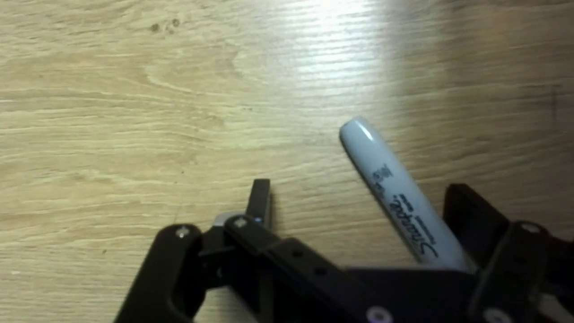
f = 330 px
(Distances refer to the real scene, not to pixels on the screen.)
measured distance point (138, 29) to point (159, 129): 5.5 cm
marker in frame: Yes
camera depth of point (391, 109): 16.3 cm
